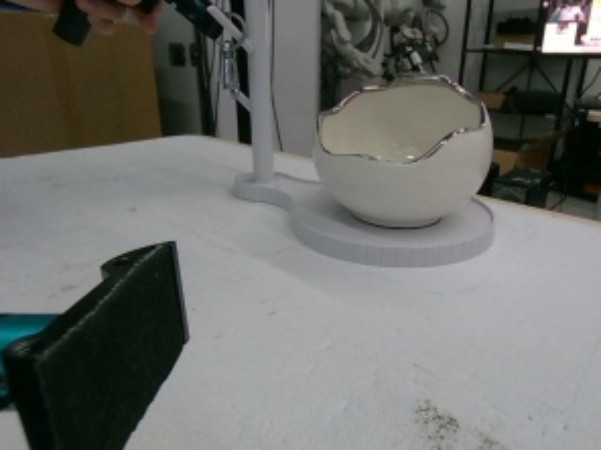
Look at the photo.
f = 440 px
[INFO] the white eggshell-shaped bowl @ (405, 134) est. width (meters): 0.13
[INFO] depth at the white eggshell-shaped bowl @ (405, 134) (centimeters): 38
